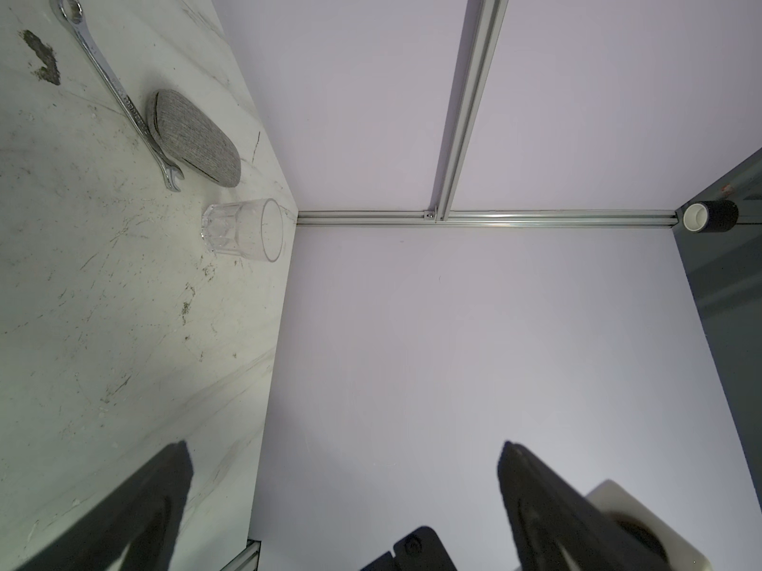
If you kept only the pixel columns with index above width / 2, would the oval grey felt pouch still be visible?
no
If we cropped this photo down to only its right half, would the oval grey felt pouch still be in it?
no
